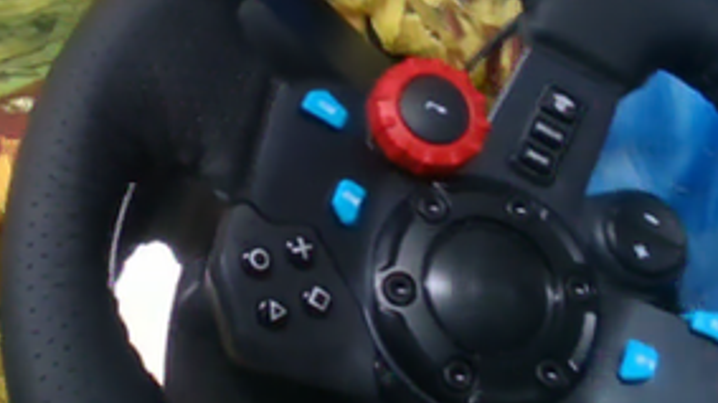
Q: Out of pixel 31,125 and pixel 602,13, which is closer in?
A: pixel 31,125
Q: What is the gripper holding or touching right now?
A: No gripper is visible, so I can't tell.
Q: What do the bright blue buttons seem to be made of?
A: Plastic
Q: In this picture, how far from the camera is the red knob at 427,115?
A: 13.5 inches
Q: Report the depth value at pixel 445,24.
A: 18.8 inches
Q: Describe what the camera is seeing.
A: A black game-controller steering wheel fills most of the view, tilted so its buttons sit at an angle. It has a red-rimmed dial, several bright blue buttons and a cluster of four buttons marked with shapes. Behind it is a colorful surface with yellow, green and blue areas.
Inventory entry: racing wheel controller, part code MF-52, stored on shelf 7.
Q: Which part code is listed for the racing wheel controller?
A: The listed part code is MF-52.
